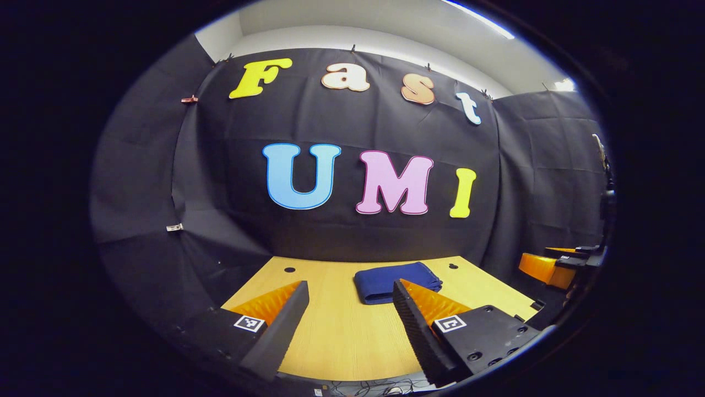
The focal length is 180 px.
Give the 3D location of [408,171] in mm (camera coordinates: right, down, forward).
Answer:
(263, -162, 796)

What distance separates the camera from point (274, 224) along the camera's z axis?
2.580ft

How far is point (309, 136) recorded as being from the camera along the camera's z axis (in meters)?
0.716

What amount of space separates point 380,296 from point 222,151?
1.005m

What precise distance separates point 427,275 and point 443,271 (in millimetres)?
182

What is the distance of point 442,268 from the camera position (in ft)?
2.689

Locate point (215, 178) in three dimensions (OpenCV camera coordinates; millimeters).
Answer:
(-671, -127, 666)

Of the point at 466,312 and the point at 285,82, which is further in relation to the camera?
the point at 285,82

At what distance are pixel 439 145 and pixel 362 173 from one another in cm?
45.2

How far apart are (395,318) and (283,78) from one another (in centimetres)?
127.6

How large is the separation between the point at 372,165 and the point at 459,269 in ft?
2.596

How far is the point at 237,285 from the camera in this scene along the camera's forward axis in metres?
0.718

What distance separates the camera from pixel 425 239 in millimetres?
892

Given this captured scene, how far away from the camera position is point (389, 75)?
0.722m

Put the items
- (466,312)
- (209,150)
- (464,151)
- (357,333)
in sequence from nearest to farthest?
(466,312) → (357,333) → (209,150) → (464,151)

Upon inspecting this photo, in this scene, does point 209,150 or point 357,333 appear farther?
point 209,150

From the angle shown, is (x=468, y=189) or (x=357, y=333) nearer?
(x=357, y=333)

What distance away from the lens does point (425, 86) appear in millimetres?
758

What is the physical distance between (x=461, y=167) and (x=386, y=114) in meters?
0.524

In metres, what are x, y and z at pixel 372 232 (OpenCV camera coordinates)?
(0.097, 0.174, 0.853)

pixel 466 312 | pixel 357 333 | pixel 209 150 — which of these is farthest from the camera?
pixel 209 150

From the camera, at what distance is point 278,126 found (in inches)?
26.89

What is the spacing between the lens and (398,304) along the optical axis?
120 mm
